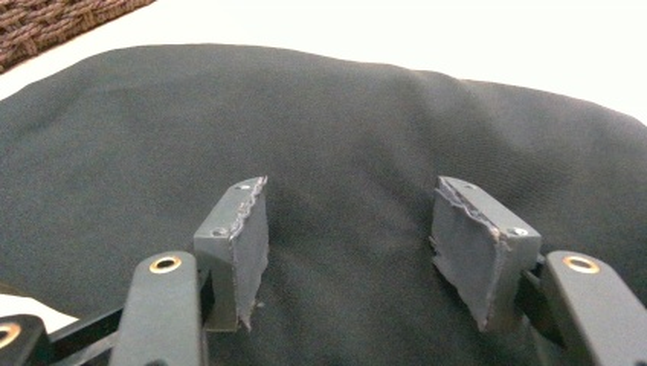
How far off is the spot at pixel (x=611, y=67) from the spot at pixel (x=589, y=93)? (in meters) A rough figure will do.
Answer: approx. 0.03 m
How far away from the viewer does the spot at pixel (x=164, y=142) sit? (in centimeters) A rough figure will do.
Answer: approx. 14 cm
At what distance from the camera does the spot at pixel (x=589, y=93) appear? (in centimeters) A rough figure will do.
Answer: approx. 17 cm
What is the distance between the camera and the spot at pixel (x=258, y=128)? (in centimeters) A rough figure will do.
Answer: approx. 13 cm
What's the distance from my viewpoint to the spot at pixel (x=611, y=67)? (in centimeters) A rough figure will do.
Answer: approx. 18 cm
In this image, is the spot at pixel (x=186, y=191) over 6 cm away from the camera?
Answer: yes
